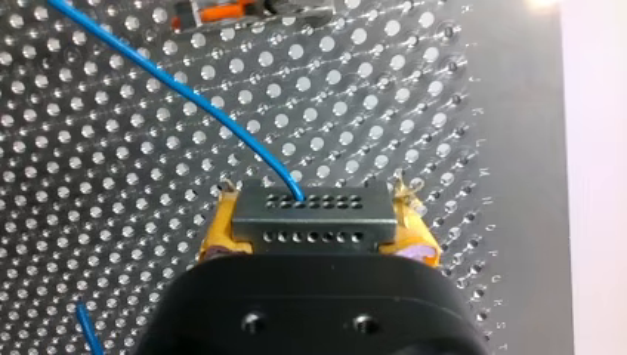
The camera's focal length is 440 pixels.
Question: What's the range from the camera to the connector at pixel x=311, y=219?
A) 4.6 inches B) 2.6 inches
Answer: A

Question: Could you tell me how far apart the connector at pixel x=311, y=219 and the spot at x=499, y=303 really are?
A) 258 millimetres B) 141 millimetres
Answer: A

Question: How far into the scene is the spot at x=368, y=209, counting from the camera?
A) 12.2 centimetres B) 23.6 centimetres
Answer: A

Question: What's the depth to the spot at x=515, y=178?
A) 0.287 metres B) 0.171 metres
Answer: A

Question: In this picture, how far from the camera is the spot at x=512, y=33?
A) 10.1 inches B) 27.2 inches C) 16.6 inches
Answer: A

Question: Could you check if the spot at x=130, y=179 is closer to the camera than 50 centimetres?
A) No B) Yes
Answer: B

